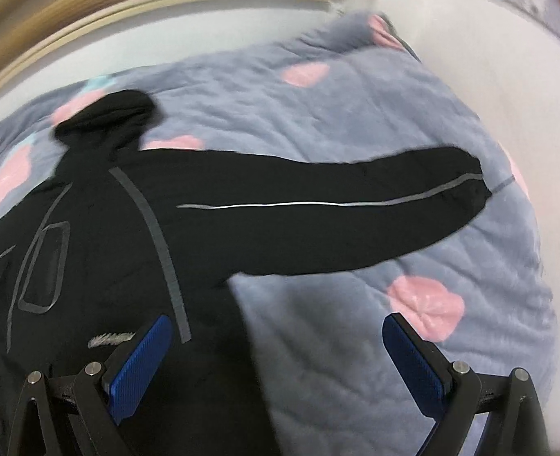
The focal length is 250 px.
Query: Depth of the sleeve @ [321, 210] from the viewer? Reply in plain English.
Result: The depth is 357 mm.
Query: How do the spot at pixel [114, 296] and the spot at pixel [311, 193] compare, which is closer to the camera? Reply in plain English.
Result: The spot at pixel [114, 296].
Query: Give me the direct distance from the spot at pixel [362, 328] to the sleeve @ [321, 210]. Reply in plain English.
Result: Roughly 172 mm.
